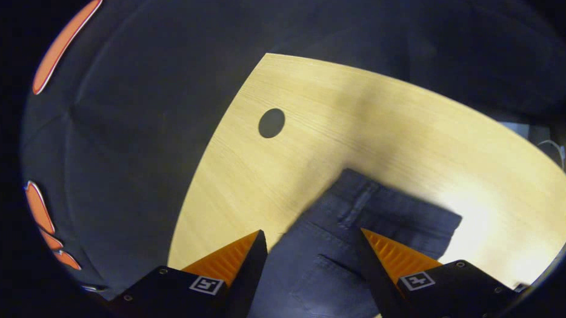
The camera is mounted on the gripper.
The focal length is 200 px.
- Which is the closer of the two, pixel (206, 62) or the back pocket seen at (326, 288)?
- The back pocket seen at (326, 288) is closest.
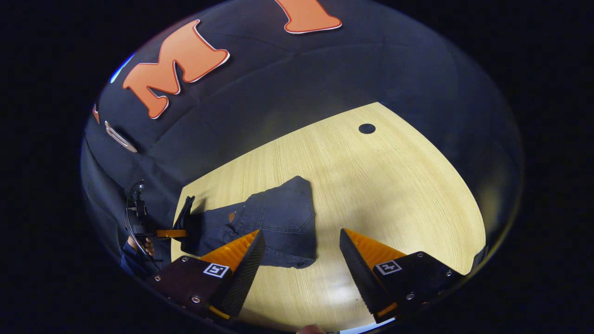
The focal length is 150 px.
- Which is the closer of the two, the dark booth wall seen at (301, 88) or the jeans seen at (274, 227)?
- The jeans is closest.
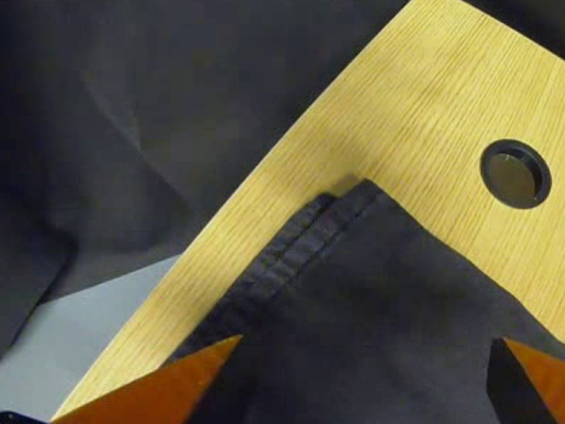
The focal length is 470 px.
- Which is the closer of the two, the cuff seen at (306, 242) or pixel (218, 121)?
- The cuff seen at (306, 242) is closest.
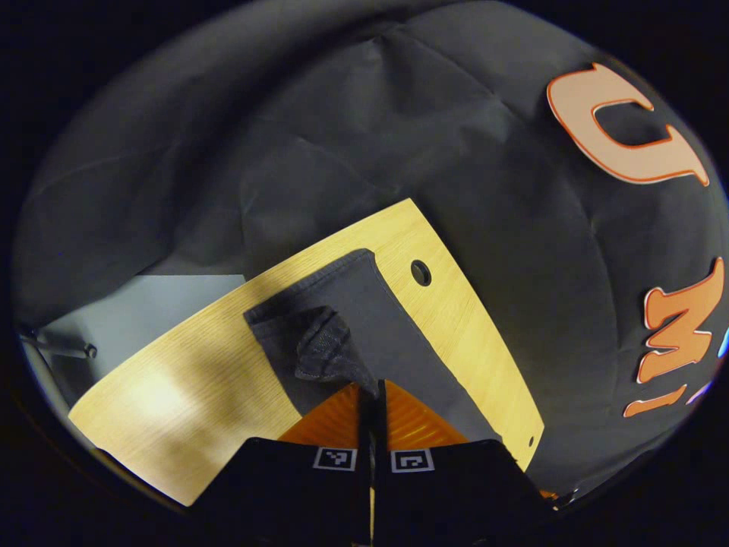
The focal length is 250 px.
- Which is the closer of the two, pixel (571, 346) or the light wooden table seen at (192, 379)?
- The light wooden table seen at (192, 379) is closest.
